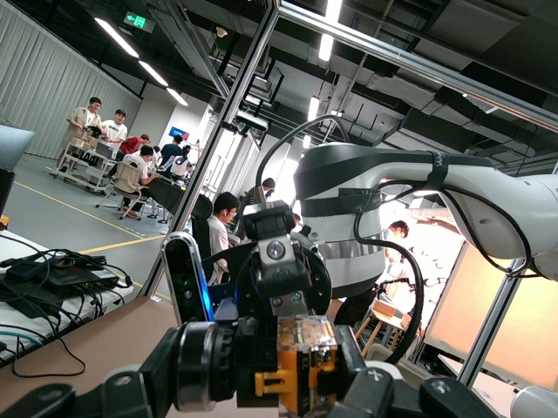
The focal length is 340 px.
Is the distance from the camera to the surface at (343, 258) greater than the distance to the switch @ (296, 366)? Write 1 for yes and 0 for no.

1

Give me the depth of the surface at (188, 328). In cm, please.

It's roughly 14.3 cm from the lens.

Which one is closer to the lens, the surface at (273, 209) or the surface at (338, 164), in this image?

The nearer one is the surface at (273, 209).

